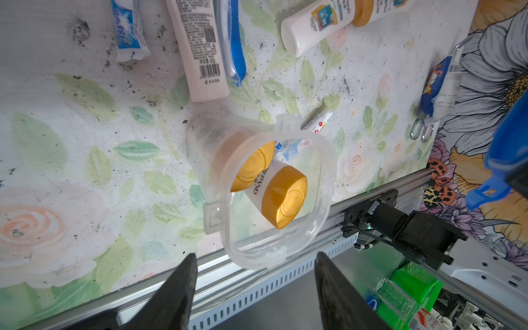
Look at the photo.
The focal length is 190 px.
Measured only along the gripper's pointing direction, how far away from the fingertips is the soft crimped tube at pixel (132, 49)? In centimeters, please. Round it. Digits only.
11

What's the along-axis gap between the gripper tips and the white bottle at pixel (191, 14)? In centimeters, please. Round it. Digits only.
12

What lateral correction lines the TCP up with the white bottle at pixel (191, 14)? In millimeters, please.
left 55

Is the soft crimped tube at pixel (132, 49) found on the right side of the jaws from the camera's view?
No.

